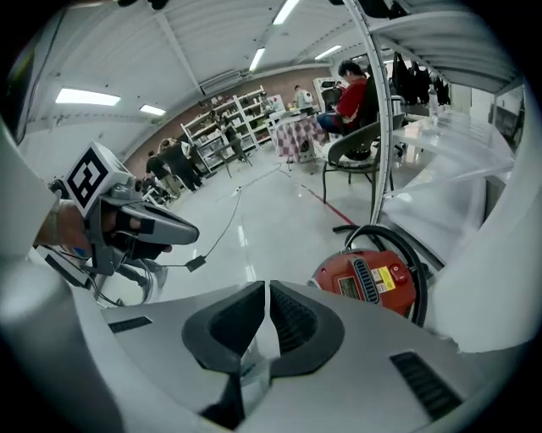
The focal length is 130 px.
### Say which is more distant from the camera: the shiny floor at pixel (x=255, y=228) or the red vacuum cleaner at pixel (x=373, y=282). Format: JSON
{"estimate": "shiny floor"}

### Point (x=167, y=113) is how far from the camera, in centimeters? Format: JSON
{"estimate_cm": 248.9}

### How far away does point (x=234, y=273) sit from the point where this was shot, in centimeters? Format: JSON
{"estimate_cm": 86.2}

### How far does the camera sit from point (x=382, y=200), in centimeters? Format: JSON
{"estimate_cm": 53.6}

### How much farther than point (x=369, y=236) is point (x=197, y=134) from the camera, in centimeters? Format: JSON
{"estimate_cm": 242.5}

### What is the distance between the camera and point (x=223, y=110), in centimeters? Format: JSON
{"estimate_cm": 310.7}

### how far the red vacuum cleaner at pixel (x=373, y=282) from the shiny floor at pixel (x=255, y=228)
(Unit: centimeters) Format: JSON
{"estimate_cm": 98.8}

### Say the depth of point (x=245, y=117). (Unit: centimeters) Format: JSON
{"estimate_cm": 334.8}

